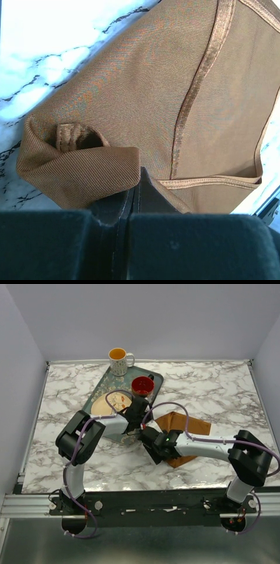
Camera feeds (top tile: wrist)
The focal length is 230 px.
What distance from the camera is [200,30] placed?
143mm

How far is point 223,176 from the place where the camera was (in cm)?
24.9

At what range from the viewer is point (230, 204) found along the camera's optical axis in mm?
289

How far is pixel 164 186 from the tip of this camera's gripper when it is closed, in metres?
0.04

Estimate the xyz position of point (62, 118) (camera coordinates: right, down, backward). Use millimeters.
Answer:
(-36, -10, -106)

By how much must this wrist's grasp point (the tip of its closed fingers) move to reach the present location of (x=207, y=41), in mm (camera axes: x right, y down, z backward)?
(47, -86, -1)

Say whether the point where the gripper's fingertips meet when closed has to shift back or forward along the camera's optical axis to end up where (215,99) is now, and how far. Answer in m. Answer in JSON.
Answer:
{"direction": "forward", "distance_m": 0.038}

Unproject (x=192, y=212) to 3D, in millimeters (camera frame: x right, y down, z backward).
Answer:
(54, 75, -233)

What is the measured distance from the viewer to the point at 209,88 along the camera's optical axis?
0.575ft

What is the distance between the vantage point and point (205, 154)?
0.21 meters

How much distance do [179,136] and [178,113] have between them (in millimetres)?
19

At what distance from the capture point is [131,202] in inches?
3.44

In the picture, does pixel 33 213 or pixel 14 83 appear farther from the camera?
pixel 14 83

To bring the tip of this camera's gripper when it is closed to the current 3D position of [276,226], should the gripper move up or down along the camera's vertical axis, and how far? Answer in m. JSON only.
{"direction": "down", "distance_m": 0.215}

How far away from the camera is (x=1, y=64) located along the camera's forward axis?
8.8 cm

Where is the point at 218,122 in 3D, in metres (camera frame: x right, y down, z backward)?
(0.071, -0.016, -0.204)

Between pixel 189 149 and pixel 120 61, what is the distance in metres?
0.10

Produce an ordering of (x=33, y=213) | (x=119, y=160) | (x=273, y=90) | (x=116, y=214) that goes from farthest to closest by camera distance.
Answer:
(x=273, y=90) > (x=119, y=160) > (x=116, y=214) > (x=33, y=213)

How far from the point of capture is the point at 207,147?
8.16 inches

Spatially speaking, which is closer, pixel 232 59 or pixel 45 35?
pixel 45 35

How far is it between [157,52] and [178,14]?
2.4cm

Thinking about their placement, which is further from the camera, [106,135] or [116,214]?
[106,135]

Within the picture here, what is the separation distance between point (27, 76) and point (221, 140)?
17.9 cm

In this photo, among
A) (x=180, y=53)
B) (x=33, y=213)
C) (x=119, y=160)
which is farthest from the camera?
(x=180, y=53)

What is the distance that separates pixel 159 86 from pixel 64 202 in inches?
3.36

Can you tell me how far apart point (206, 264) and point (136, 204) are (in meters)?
0.06

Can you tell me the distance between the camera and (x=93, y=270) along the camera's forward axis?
0.05 meters
